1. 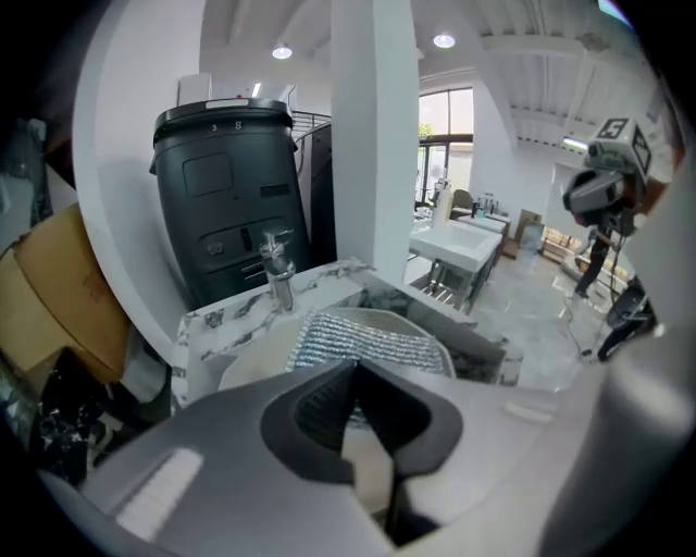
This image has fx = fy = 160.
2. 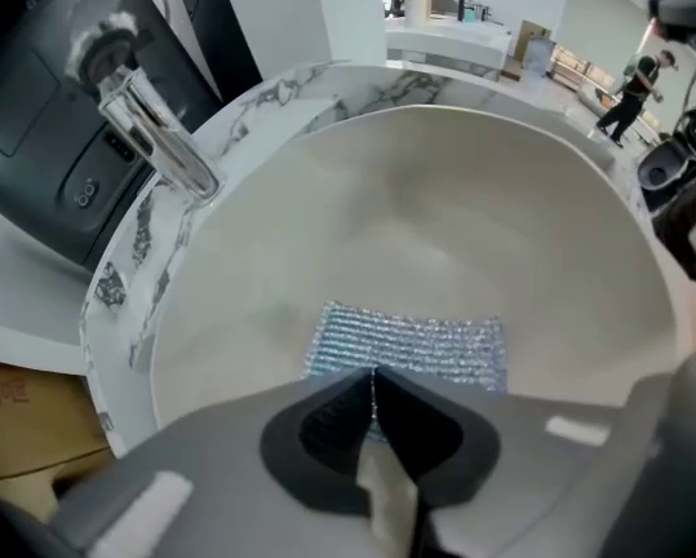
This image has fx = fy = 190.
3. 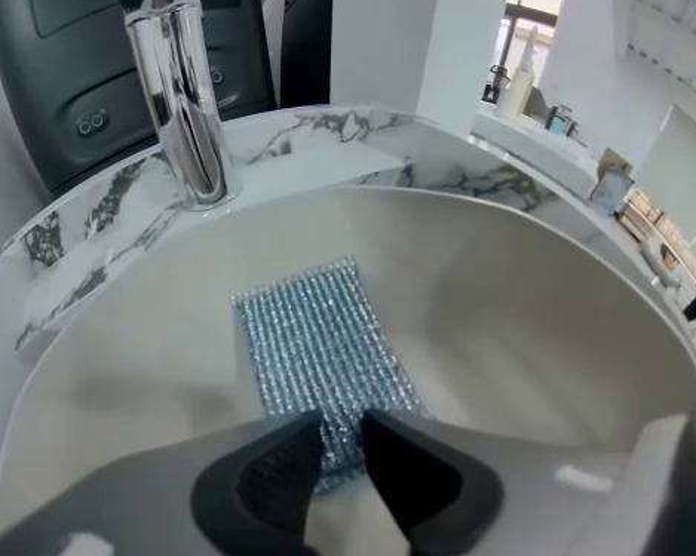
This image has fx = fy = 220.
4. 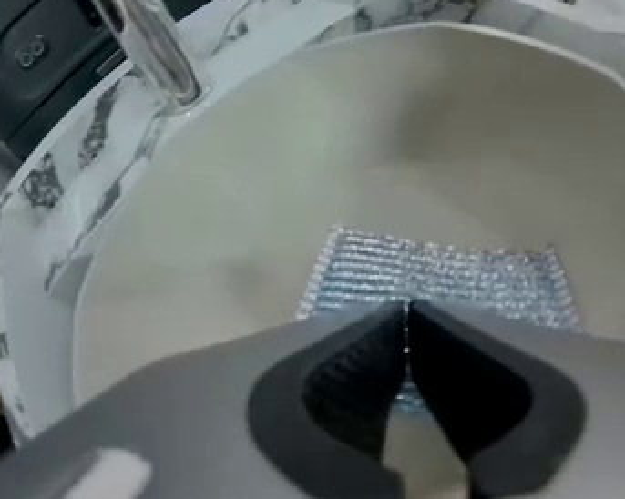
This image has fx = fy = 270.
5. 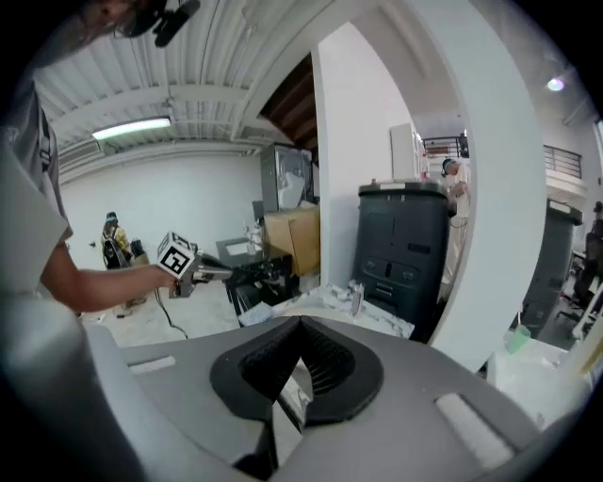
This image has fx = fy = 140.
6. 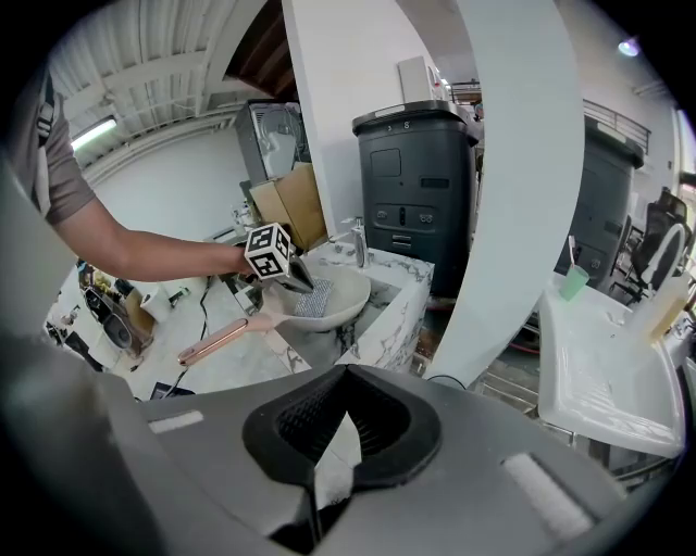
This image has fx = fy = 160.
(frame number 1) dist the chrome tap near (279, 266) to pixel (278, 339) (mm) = 138
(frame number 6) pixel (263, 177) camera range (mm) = 1350
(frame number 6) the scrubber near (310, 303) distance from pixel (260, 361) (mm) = 1107
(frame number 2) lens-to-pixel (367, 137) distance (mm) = 149
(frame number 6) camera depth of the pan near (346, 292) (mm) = 552
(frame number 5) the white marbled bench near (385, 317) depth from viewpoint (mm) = 473
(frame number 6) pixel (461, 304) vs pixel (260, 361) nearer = pixel (461, 304)
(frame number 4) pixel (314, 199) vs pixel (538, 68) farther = pixel (314, 199)
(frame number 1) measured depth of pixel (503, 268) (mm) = 2138
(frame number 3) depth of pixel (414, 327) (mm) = 161
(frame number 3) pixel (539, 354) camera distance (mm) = 106
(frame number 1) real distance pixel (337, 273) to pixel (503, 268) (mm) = 3063
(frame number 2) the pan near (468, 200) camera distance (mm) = 138
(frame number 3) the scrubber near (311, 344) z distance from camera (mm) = 136
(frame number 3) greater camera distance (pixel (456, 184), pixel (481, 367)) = pixel (456, 184)
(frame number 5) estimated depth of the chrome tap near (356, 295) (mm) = 512
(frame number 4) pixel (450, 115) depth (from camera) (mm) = 159
